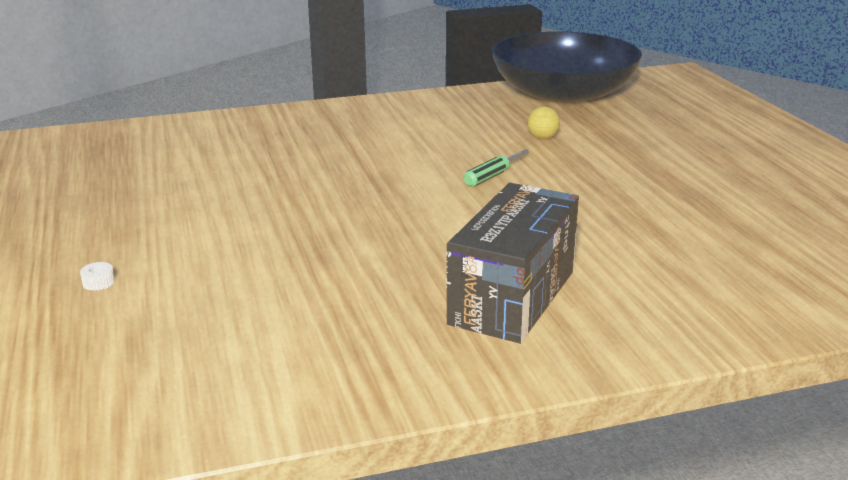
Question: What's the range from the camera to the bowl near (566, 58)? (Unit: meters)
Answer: 1.344 meters.

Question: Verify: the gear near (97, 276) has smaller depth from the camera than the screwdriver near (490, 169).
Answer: Yes.

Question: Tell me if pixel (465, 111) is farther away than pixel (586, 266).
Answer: Yes.

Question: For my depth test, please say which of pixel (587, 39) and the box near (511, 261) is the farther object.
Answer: Pixel (587, 39).

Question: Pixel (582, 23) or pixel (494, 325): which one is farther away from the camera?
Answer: Pixel (582, 23).

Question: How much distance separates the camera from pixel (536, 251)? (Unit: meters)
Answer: 0.731 meters.

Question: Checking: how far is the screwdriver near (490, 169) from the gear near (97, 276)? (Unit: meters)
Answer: 0.417 meters.

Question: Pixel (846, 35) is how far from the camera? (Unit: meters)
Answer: 3.952 meters.

